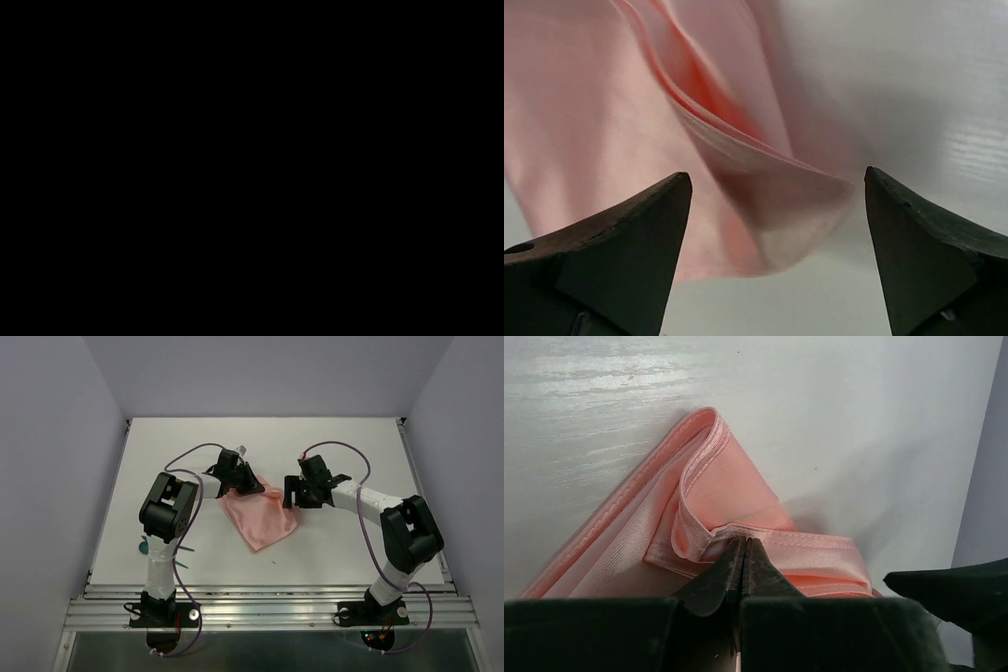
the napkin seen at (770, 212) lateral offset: Left: 0.5 cm.
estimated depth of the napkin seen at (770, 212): 19.5 cm.
